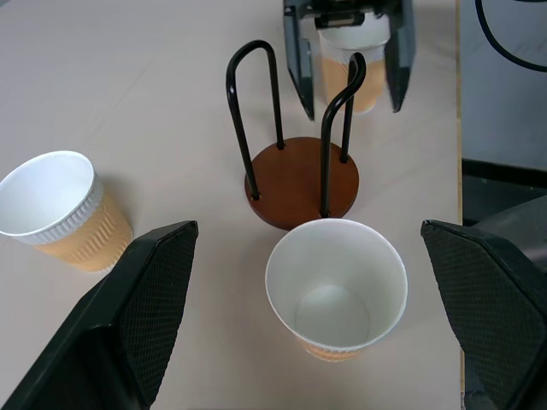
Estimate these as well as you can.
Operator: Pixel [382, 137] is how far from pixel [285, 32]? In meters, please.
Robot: 0.163
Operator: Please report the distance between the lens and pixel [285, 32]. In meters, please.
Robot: 0.216
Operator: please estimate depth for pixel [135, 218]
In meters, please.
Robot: 0.315
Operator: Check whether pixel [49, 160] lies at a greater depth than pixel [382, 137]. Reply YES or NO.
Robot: NO
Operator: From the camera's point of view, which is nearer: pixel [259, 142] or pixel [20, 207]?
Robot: pixel [20, 207]
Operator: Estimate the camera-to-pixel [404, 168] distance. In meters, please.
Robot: 0.312
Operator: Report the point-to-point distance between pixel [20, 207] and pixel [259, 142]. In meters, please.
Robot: 0.212
